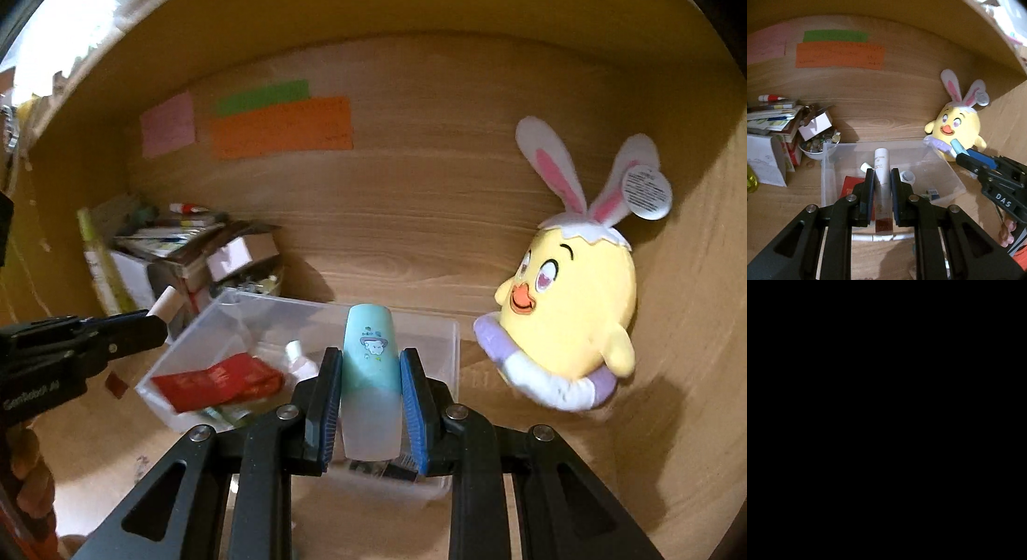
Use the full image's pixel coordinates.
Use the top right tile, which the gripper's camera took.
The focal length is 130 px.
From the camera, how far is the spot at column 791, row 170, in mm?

250 mm

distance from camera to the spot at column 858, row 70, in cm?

27.8 cm

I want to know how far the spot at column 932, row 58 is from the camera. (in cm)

30.5 cm

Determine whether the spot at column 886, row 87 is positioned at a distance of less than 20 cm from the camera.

no

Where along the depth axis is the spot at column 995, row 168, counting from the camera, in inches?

5.6 in

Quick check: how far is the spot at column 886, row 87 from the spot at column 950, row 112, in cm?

19.4 cm

